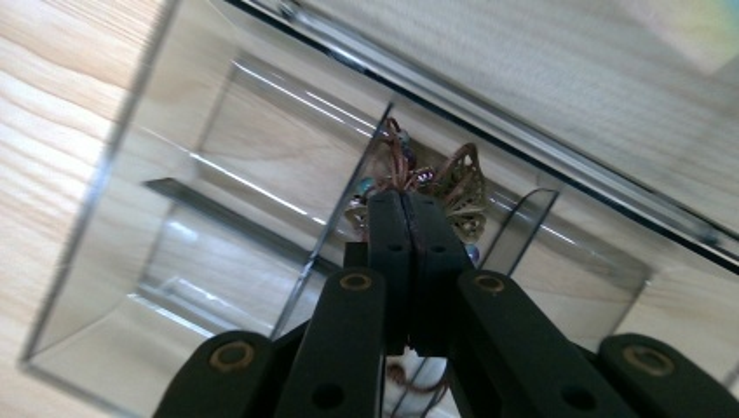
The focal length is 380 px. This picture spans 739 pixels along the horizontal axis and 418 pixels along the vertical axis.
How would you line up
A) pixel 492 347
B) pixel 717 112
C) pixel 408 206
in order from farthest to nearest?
pixel 717 112 > pixel 408 206 > pixel 492 347

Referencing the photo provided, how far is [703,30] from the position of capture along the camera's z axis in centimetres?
13.4

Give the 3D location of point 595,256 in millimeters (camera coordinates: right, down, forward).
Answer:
(88, 19, 146)

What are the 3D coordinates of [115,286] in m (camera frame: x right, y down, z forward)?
(-0.105, 0.032, 0.156)

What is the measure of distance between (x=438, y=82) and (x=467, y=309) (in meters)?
0.097

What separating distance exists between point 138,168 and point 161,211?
0.019m

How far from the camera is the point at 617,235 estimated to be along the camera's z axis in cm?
14.4

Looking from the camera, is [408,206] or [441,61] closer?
[408,206]

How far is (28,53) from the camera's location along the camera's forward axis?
14.4cm

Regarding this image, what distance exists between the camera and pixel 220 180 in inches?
5.80

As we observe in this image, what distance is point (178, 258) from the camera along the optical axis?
0.153m

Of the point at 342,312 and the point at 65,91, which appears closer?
the point at 342,312

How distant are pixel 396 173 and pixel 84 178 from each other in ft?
0.409

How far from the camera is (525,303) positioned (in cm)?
6.6

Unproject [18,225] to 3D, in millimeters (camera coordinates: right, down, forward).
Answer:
(-144, 7, 154)

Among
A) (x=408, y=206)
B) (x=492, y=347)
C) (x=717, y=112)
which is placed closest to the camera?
(x=492, y=347)

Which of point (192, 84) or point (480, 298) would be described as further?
point (192, 84)

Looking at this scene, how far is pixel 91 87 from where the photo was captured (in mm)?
145

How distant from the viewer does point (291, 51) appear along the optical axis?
0.139 metres

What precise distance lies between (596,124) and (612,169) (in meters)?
0.018

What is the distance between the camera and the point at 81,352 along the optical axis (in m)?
0.161

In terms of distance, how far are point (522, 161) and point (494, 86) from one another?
1.17 inches

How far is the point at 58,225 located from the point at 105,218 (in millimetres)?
20
